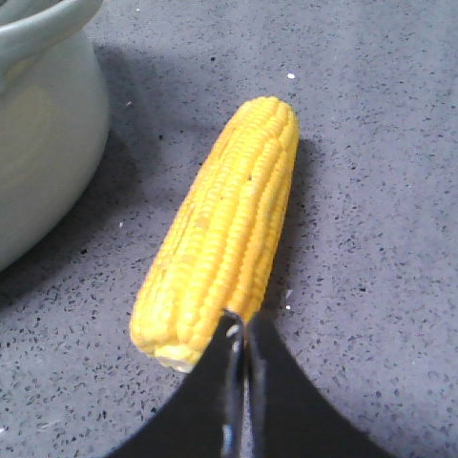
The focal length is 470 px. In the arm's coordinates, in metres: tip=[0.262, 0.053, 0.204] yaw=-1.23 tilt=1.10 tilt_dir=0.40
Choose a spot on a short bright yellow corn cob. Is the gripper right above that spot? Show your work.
Short bright yellow corn cob: pixel (225, 230)
Spot straight below the gripper: (273, 454)
Gap right in the picture ~ -0.012 m
Gap up in the picture ~ 0.074 m
Picture right, in the arm's axes = (cos(yaw), sin(yaw)) = (cos(-1.23), sin(-1.23)) = (0.334, -0.942)
Picture up, in the arm's axes = (-sin(yaw), cos(yaw)) = (0.942, 0.334)
Move = gap right * picture right + gap up * picture up = -0.012 * (0.334, -0.942) + 0.074 * (0.942, 0.334) = (0.066, 0.036) m
Goal = tip + move = (0.262, 0.053) + (0.066, 0.036) = (0.328, 0.089) m
Distance to move = sqrt(0.066**2 + 0.036**2) = 0.075 m
Lined up (within 0.02 m)? 0.075 >= 0.02, so no
